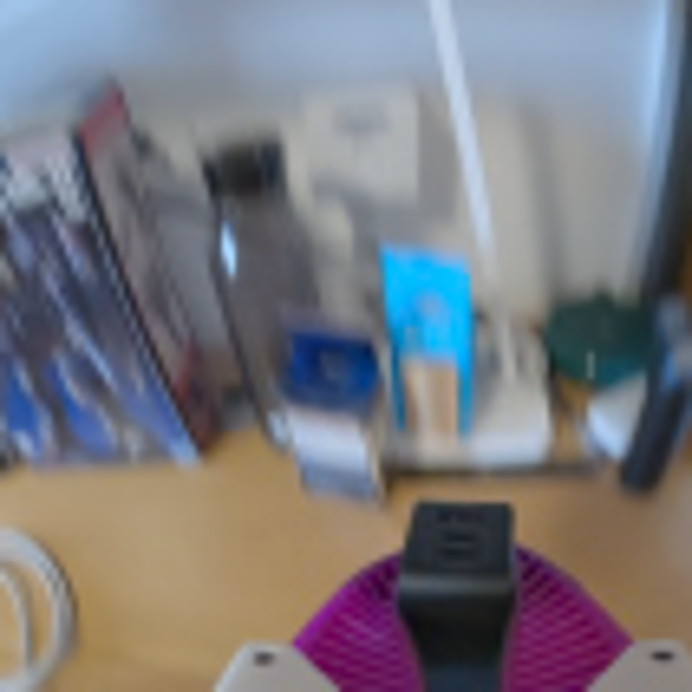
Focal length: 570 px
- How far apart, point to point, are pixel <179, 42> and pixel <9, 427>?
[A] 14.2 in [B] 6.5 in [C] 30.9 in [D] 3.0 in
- [A]
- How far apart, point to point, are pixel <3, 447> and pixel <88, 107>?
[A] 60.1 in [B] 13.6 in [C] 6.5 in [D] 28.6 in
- [B]
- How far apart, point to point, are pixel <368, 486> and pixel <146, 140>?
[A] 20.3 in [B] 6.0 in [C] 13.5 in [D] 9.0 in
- [C]
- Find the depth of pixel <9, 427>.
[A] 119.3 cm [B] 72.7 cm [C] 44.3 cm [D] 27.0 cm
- [C]
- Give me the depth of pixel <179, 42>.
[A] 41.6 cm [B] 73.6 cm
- [A]
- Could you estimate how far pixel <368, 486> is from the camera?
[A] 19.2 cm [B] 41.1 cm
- [B]
